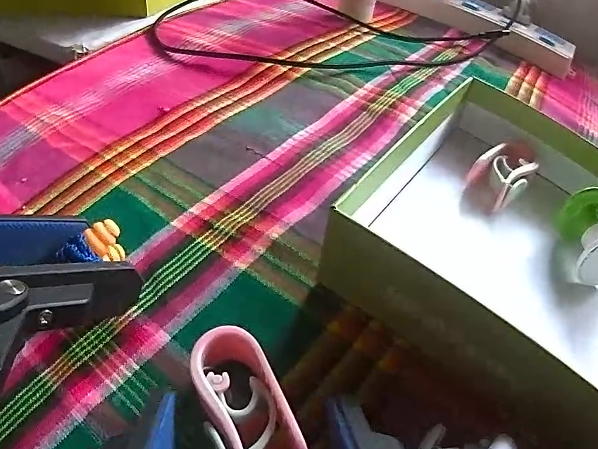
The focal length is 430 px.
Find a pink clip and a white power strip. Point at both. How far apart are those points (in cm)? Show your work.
Pink clip: at (224, 344), depth ≈ 12.2 cm
White power strip: at (533, 44), depth ≈ 28.6 cm
Difference across the image ≈ 36.1 cm
Depth difference = 28.6 - 12.2 = 16.4 cm
Total distance = √(difference across the image² + depth difference²) = √(36.1² + 16.4²) = 39.7 cm
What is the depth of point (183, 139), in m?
0.207
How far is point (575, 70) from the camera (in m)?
0.311
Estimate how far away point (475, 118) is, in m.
0.201
